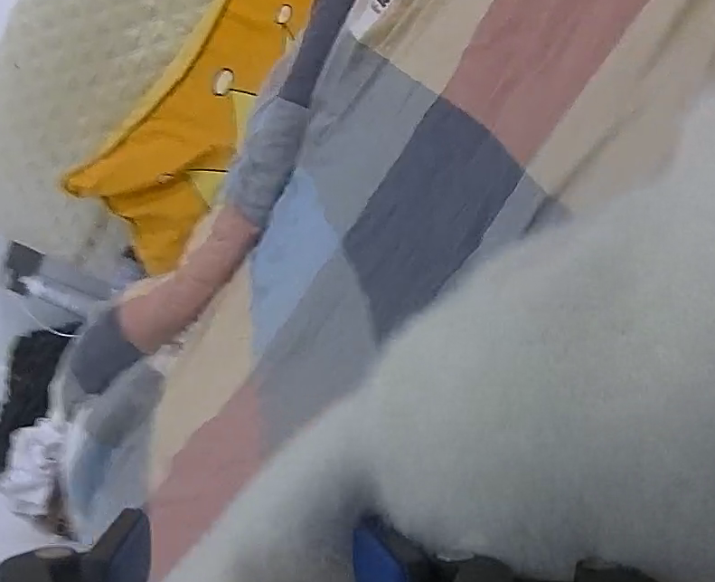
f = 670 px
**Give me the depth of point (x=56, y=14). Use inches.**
43.3 in

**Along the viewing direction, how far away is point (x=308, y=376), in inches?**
22.2 in

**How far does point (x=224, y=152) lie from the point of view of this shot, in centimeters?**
101.0 cm

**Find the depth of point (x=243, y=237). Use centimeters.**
84.9 cm

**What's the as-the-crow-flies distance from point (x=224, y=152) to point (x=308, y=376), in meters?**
0.553 m

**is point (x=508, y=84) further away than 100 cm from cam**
no

